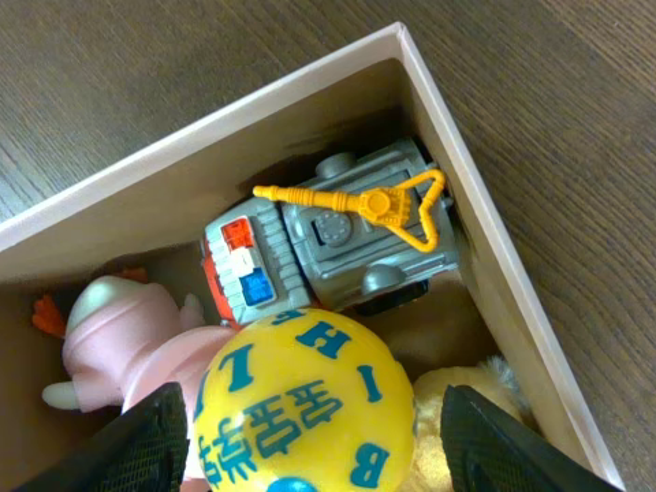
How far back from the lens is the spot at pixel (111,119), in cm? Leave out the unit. 24.3
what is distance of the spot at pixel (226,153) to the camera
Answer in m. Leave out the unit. 0.137
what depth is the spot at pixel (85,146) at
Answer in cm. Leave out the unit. 24.4
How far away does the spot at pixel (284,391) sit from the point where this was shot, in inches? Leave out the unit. 4.1
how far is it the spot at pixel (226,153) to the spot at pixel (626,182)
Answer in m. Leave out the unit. 0.173
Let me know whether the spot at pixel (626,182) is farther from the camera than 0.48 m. no
